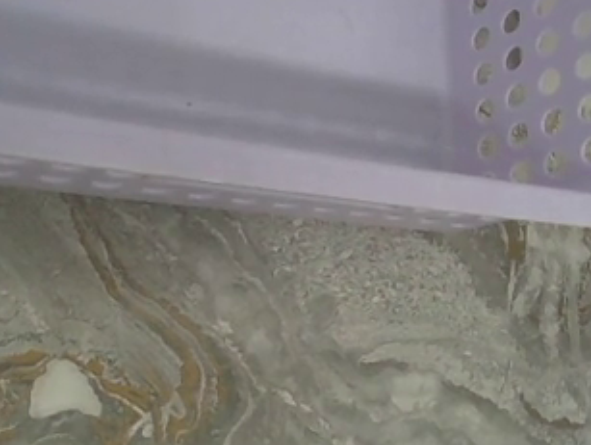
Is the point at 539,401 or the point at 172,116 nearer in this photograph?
the point at 172,116

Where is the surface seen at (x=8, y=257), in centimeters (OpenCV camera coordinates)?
(-8.6, 1.0, 22.2)

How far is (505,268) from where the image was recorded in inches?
12.68

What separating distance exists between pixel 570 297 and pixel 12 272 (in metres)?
0.238

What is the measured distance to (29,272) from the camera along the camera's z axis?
22.4 centimetres

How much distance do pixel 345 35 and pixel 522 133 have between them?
3.01 inches

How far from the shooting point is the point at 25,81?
0.768 ft

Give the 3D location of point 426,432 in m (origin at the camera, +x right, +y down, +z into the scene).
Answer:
(0.050, 0.080, 0.285)

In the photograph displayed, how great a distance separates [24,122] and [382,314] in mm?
169

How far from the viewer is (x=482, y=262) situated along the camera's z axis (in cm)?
31.6

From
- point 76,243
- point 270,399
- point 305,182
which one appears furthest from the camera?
point 270,399

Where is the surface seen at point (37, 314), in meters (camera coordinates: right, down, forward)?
(-0.078, 0.028, 0.223)

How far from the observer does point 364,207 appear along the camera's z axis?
25.2 cm

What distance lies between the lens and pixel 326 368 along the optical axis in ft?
0.881

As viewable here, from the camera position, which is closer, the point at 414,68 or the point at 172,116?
the point at 172,116

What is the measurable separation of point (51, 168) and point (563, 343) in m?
0.233

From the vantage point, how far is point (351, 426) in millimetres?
268

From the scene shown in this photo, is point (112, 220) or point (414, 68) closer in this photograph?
point (112, 220)

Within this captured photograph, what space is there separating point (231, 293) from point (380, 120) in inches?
3.70

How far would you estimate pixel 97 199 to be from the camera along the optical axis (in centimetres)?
24.0

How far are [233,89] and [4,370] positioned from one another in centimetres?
12.3

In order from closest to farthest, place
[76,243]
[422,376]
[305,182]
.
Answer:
[305,182]
[76,243]
[422,376]

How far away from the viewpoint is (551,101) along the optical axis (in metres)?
0.274
